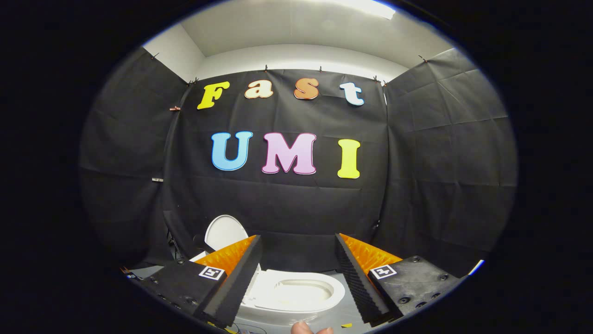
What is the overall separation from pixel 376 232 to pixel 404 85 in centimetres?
138.8

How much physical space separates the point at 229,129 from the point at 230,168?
13.92 inches

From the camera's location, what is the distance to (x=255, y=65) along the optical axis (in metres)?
1.076

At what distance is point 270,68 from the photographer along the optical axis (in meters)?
1.074

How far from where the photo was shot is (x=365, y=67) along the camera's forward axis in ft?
3.578

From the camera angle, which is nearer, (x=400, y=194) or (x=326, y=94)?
(x=400, y=194)

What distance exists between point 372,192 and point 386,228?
1.150ft

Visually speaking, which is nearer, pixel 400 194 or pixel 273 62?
pixel 400 194

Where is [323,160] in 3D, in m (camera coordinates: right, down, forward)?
(0.151, -0.064, 1.007)

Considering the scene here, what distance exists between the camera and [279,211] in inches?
39.33

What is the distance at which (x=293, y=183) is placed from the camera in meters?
1.002

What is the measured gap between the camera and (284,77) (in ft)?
3.486

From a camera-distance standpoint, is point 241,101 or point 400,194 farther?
point 241,101

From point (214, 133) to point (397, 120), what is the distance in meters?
1.454

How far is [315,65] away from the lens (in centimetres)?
108.5

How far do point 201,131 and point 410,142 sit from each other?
161.9cm

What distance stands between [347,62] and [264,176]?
1513 millimetres

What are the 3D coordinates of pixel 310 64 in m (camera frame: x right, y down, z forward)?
(0.089, -1.147, 1.085)

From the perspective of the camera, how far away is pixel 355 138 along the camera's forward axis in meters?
1.015

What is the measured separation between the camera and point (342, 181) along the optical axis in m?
0.999

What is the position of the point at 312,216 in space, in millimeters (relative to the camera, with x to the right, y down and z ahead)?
(85, 384, 995)
